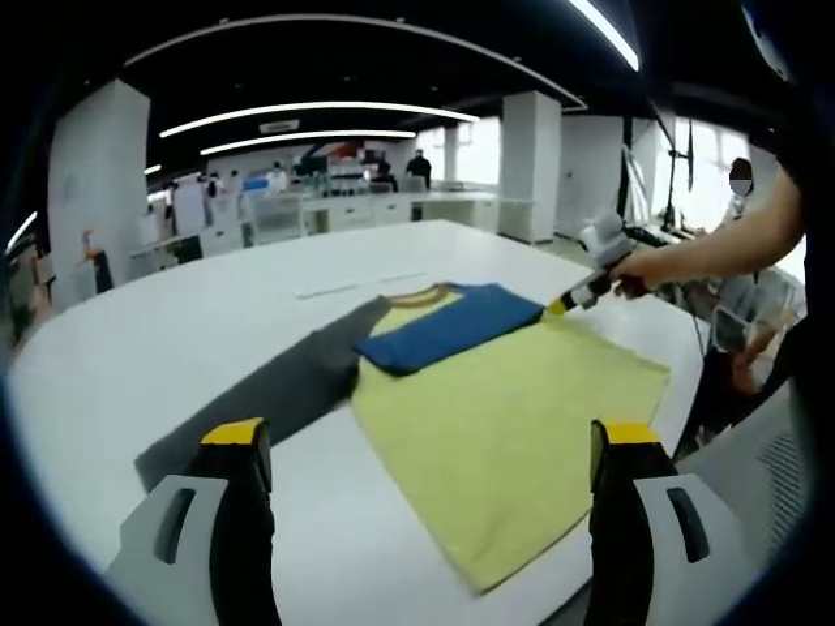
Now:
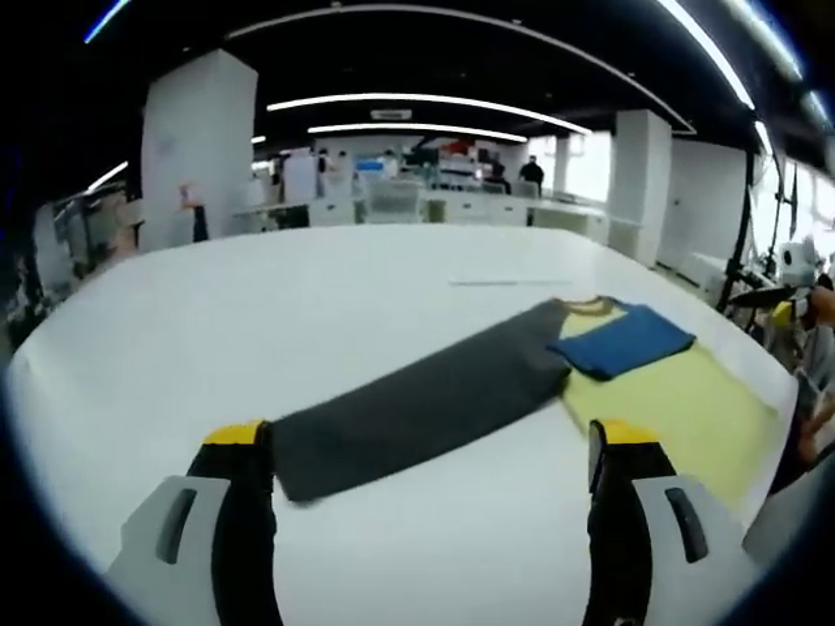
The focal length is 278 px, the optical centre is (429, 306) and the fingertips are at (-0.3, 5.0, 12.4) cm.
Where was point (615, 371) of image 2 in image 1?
[421, 362]
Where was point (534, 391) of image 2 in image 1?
[324, 396]
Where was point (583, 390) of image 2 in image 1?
[380, 388]
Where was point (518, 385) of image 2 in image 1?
[312, 392]
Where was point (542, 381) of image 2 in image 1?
[331, 385]
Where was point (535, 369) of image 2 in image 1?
[328, 375]
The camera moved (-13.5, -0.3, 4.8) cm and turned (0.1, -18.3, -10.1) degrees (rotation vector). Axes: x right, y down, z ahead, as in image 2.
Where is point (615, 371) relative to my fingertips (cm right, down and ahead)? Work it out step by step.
Match in image 1: (421, 362)
Lens distortion: too large to triangulate
Estimated depth ≈ 27.0 cm
Right of the camera ≈ 22.1 cm
Down from the camera ≈ 7.7 cm
Offset = (right, down, depth) - fingertips = (22.1, 7.7, 27.0) - (-0.3, 5.0, 12.4) = (22.4, 2.7, 14.6) cm
If I closed now, would that point be between the fingertips? no
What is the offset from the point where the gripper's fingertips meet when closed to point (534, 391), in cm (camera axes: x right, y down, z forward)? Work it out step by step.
Match in image 1: (324, 396)
Lens distortion: too large to triangulate
Estimated depth ≈ 25.1 cm
Right of the camera ≈ 10.4 cm
Down from the camera ≈ 8.5 cm
Offset = (right, down, depth) - fingertips = (10.4, 8.5, 25.1) - (-0.3, 5.0, 12.4) = (10.7, 3.5, 12.7) cm
If I closed now, would that point be between the fingertips? no
